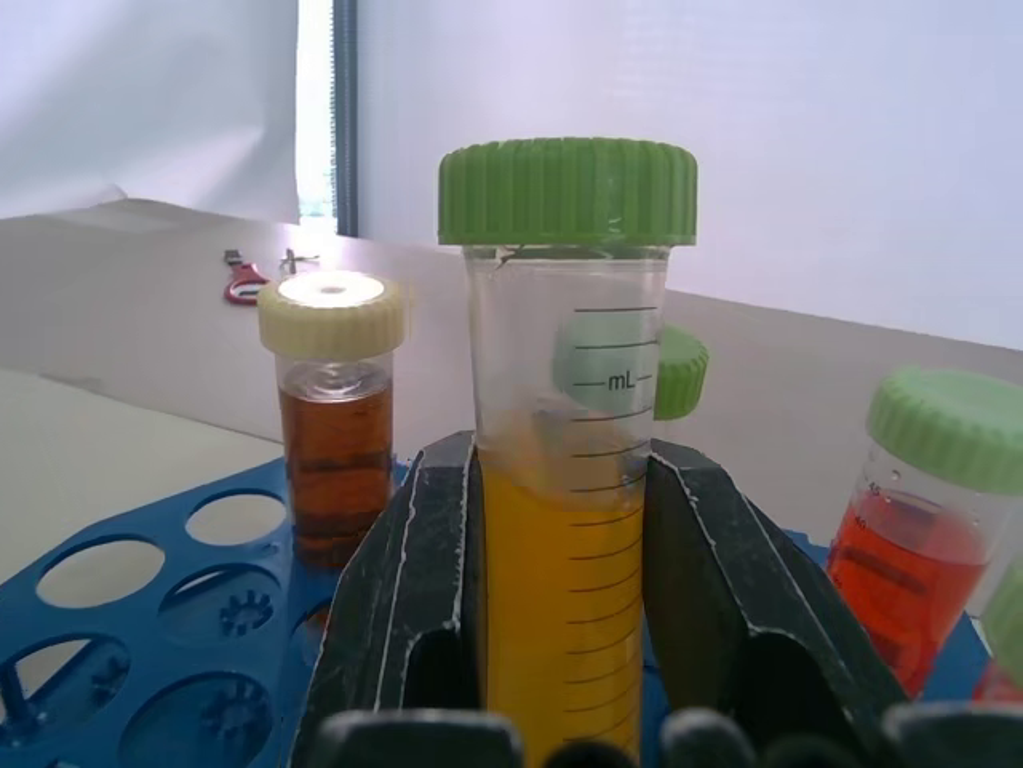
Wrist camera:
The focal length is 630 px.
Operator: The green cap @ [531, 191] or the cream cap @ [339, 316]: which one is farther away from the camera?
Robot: The cream cap.
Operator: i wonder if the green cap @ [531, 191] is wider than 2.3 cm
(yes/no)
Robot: No.
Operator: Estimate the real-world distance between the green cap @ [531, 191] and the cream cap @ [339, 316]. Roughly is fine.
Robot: 9 cm.
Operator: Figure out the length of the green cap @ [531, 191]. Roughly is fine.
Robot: 3 cm.
